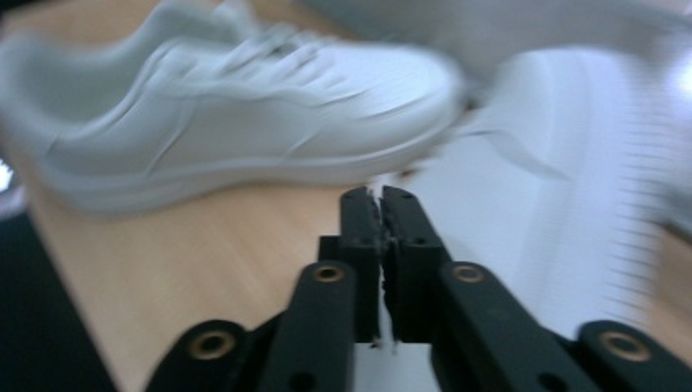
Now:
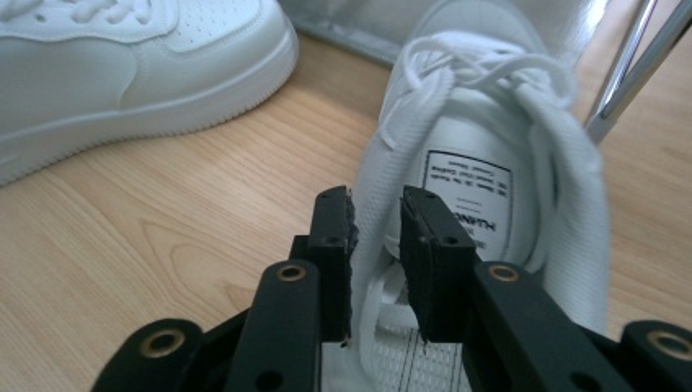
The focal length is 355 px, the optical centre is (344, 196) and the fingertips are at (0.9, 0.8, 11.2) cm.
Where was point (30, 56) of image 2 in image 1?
[227, 109]
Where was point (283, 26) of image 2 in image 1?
[448, 111]
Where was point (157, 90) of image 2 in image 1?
[325, 148]
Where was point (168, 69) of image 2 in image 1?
[340, 131]
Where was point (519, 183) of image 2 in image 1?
out of view
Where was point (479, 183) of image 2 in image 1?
out of view
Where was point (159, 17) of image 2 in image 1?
[340, 83]
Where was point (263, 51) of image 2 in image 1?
[426, 128]
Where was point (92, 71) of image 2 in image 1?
[273, 125]
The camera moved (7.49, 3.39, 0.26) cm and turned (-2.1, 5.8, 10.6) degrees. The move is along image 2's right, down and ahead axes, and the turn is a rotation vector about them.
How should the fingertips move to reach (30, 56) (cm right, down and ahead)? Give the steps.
Match in image 1: (227, 109)
Lens distortion: small
Corrected for the turn = (227, 109) rotated by (2.1, -5.8, -10.6) degrees = (168, 119)
Disparity in x = 168 - 30 = 138 px
Pixels from centre = 168 - 344 = -176 px
Depth = (focal length · move right - pixels from centre · move ahead) / disparity = (355 · 7.49 - (-176) · 0.26) / 138 = (2658.95 - (-45.76)) / 138 = 2704.71 / 138 = 19.6 cm
Right of the camera ≈ -17.5 cm
Down from the camera ≈ -7.8 cm
Offset = (right, down, depth) - fingertips = (-17.5, -7.8, 19.6) - (0.9, 0.8, 11.2) = (-18.4, -8.6, 8.4) cm
Would the fingertips close on that exact spot? no
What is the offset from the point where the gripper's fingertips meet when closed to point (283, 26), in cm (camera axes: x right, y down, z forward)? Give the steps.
Match in image 1: (448, 111)
Lens distortion: small
Corrected for the turn = (448, 111) rotated by (2.1, -5.8, -10.6) degrees = (393, 85)
Disparity in x = 393 - 283 = 110 px
Pixels from centre = 393 - 344 = 49 px
Depth = (focal length · move right - pixels from centre · move ahead) / disparity = (355 · 7.49 - 49 · 0.26) / 110 = (2658.95 - 12.74) / 110 = 2646.21 / 110 = 24.1 cm
Right of the camera = (x - centre x) · depth / focal length = (283 - 344) · 24.1 / 355 = -4.1 cm
Down from the camera = (y - centre y) · depth / focal length = (26 - 196) · 24.1 / 355 = -11.5 cm
Offset = (right, down, depth) - fingertips = (-4.1, -11.5, 24.1) - (0.9, 0.8, 11.2) = (-5.0, -12.3, 12.9) cm
Would the fingertips close on that exact spot? no
